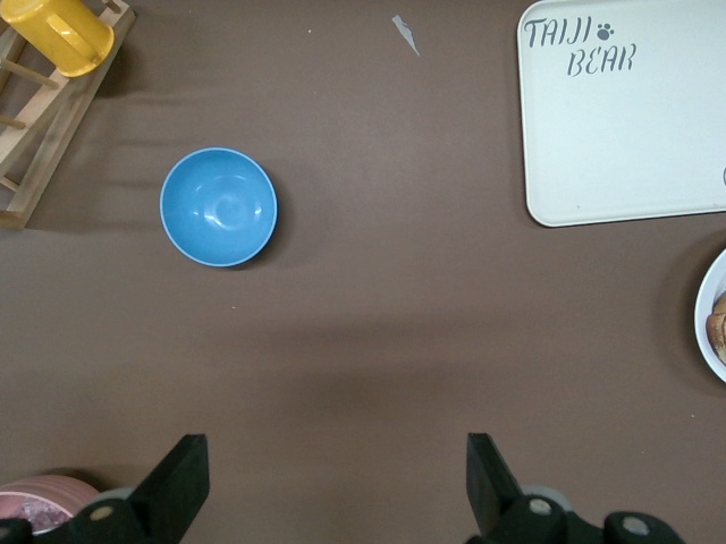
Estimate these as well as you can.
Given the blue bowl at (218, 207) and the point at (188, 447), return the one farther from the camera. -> The blue bowl at (218, 207).
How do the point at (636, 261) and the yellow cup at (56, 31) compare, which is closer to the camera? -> The yellow cup at (56, 31).
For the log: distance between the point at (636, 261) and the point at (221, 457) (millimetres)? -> 595 millimetres.
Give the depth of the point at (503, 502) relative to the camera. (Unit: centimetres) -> 11.2 centimetres.
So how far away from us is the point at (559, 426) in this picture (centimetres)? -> 57.3 centimetres.
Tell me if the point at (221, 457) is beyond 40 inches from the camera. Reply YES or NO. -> NO.
